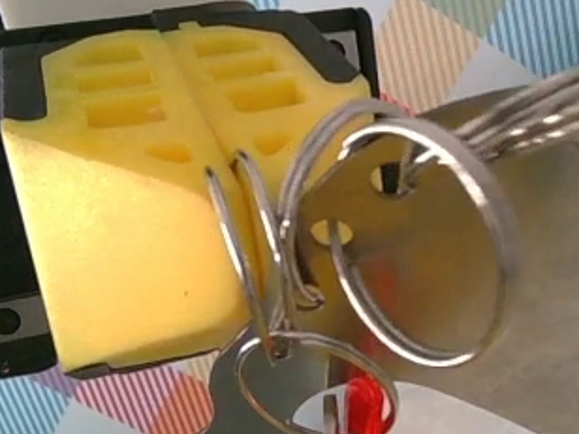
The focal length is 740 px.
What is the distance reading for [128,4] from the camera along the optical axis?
0.508 feet

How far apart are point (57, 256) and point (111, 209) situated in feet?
0.037

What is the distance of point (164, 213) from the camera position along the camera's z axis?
0.084m

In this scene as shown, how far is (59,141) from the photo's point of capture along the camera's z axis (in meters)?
0.092

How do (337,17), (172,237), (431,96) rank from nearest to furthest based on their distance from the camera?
1. (172,237)
2. (337,17)
3. (431,96)

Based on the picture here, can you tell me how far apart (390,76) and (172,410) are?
1.349 ft

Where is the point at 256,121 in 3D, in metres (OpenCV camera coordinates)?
(-0.004, -0.012, 0.097)

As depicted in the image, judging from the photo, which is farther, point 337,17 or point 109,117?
point 337,17

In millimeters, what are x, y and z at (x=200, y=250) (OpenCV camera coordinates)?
(-10, 4, 83)

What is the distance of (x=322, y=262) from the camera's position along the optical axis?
8.6 cm

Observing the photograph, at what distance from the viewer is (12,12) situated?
5.90 inches

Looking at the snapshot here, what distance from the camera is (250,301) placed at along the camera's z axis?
0.263 feet

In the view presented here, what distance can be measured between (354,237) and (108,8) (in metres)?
0.087

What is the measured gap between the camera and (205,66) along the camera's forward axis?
11.5 centimetres

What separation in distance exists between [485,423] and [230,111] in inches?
15.54

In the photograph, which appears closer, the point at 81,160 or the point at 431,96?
the point at 81,160

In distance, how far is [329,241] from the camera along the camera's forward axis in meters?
0.087
